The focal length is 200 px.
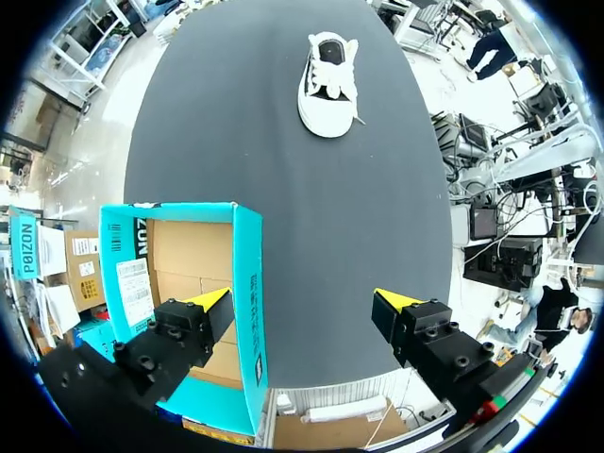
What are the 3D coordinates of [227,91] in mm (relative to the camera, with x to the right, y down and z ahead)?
(-156, -269, 323)

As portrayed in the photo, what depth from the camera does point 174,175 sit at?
1.038ft

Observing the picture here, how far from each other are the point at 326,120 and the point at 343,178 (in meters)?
0.104

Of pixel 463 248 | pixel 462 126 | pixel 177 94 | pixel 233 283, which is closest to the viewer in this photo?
pixel 233 283

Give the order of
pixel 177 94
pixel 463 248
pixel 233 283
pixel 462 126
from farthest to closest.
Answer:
pixel 463 248
pixel 462 126
pixel 177 94
pixel 233 283

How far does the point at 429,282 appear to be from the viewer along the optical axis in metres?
0.325

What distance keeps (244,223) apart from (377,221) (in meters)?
0.222

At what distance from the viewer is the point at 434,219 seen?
1.078 ft

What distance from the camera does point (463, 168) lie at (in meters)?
0.967

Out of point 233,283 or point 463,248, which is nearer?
point 233,283

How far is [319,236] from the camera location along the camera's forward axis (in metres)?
0.321

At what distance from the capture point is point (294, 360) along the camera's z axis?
313mm

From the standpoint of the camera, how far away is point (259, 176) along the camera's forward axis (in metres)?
0.320

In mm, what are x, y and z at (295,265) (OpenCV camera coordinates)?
(-13, 71, 319)

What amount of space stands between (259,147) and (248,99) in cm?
11.3

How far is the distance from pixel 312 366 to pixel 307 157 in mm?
390

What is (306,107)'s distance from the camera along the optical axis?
0.976 feet

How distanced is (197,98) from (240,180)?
22.8 cm

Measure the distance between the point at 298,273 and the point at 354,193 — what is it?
0.526 feet

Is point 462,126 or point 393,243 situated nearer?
point 393,243

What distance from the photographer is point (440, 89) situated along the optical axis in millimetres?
1181

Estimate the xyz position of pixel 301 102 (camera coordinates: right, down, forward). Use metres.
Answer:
(-0.004, -0.212, 0.307)

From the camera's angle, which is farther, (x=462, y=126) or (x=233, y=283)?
(x=462, y=126)
